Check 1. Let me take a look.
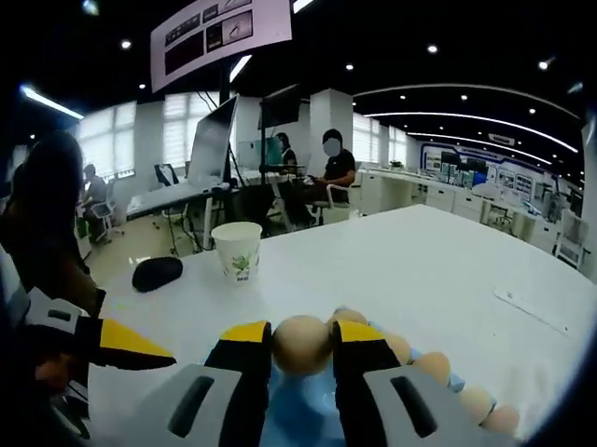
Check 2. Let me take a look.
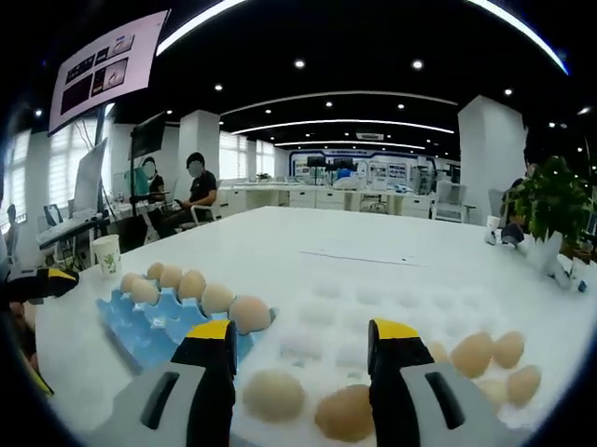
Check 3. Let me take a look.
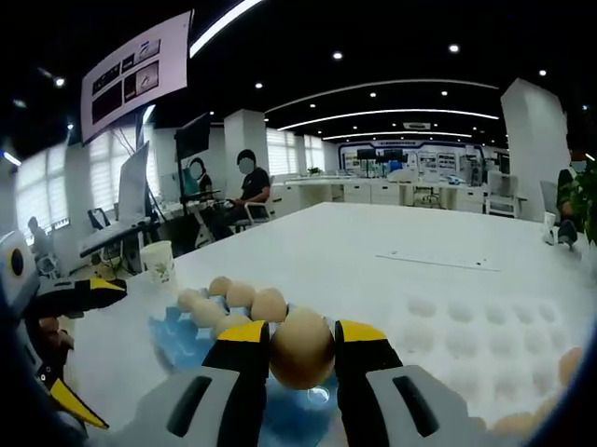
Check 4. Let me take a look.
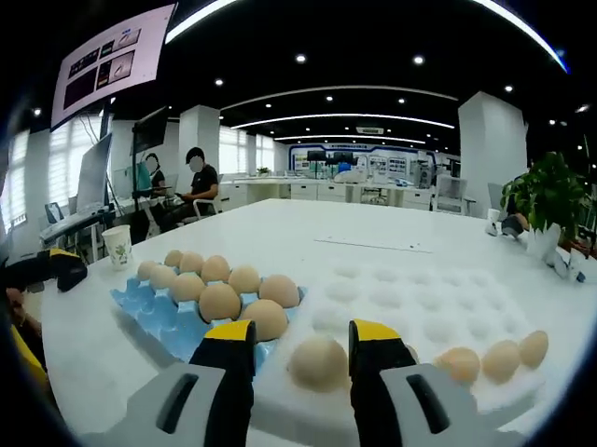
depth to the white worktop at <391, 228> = 0.56 metres
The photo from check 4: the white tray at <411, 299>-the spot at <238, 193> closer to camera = the white tray at <411, 299>
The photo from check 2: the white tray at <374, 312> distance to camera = 0.19 metres
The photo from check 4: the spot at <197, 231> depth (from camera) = 0.54 metres
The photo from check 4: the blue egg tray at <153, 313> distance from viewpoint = 0.16 metres
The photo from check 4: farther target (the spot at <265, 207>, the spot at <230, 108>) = the spot at <230, 108>
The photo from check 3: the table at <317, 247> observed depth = 0.48 metres
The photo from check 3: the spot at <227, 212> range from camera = 1.96 metres
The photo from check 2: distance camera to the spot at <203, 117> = 3.52 metres
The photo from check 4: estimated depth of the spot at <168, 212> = 1.71 metres
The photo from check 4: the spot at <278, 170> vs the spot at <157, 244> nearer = the spot at <157, 244>
